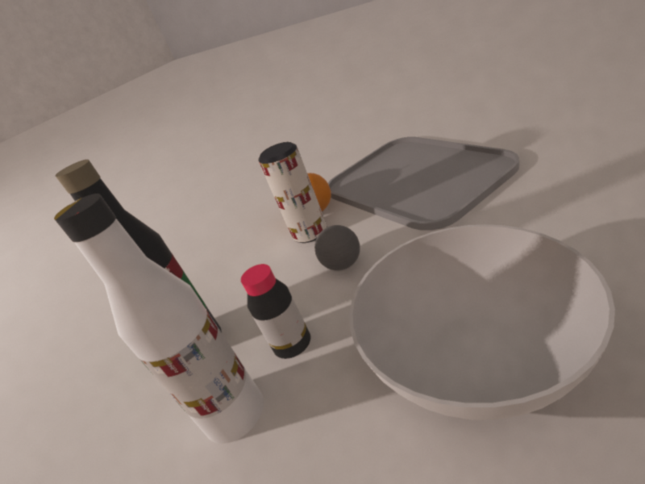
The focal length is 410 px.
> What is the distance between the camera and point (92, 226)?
25.2 centimetres
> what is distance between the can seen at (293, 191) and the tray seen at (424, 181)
20.6 centimetres
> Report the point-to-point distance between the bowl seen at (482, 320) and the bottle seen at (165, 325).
26.9 centimetres
